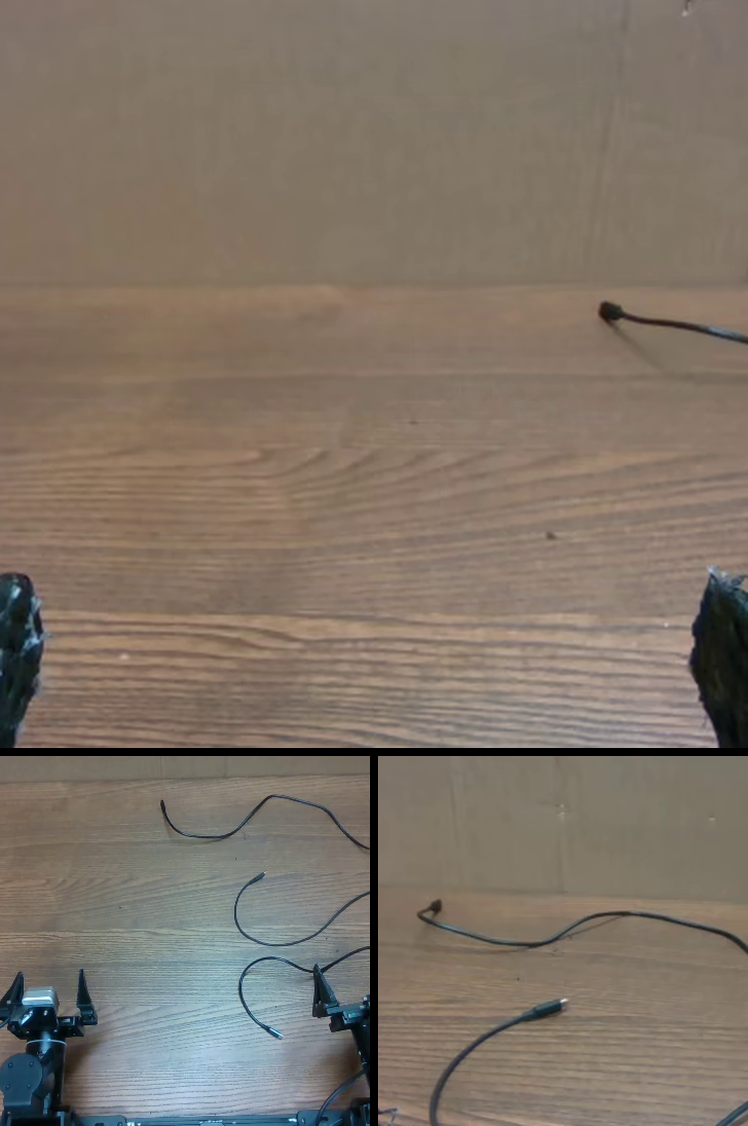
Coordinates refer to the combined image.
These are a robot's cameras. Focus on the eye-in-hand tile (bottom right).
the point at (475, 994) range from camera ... 456mm
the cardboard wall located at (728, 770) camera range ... 529mm
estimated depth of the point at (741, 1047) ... 367mm
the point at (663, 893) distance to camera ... 619mm
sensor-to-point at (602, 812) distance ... 592mm
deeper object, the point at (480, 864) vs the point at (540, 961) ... The point at (480, 864)
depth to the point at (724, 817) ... 554mm
